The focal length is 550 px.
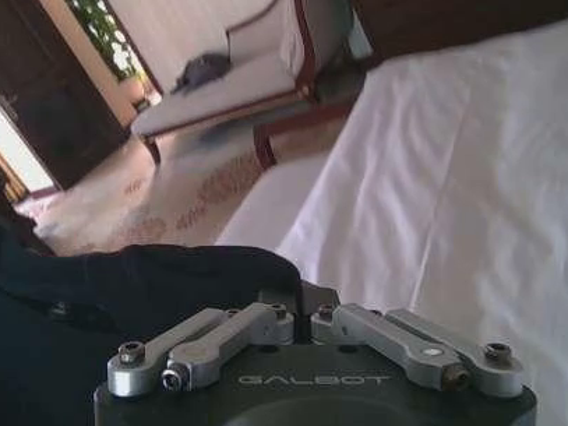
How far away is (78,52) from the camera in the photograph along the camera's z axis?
5129 mm

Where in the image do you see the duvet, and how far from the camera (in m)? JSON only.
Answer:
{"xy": [526, 138], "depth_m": 1.090}

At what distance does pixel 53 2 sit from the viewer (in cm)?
494.3

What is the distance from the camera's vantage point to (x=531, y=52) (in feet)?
4.543

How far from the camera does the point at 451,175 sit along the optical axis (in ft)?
3.603

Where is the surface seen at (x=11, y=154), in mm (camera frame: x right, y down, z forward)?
(-2483, -534, 4866)

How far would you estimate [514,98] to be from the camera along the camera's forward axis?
1236mm

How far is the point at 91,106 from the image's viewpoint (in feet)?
16.884

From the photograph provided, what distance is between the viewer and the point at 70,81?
196.81 inches

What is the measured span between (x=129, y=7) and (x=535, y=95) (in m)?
3.899

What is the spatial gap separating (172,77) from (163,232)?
1962mm

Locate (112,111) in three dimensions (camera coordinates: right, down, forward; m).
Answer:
(-1.723, -1.024, 5.370)

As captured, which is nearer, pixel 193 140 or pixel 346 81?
pixel 346 81

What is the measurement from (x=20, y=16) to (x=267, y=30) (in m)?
2.407

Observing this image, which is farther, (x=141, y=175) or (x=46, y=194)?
(x=46, y=194)

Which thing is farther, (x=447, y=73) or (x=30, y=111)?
(x=30, y=111)

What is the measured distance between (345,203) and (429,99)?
0.410 metres

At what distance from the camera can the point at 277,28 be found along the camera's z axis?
150.45 inches
